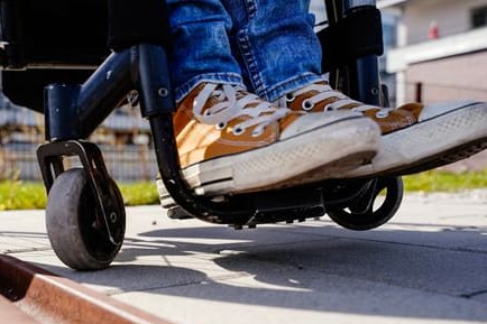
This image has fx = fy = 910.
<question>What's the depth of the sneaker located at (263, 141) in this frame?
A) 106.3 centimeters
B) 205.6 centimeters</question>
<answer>A) 106.3 centimeters</answer>
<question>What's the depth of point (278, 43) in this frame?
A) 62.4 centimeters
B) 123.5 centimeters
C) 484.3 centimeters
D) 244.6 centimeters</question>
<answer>B) 123.5 centimeters</answer>
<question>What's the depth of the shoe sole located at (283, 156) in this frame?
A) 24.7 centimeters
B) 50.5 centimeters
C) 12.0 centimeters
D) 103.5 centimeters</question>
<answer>D) 103.5 centimeters</answer>
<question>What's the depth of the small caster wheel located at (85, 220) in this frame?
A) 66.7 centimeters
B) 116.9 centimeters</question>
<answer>B) 116.9 centimeters</answer>
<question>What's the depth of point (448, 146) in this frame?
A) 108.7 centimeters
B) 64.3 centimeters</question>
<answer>A) 108.7 centimeters</answer>
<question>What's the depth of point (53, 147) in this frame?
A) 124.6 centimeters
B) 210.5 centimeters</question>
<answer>A) 124.6 centimeters</answer>
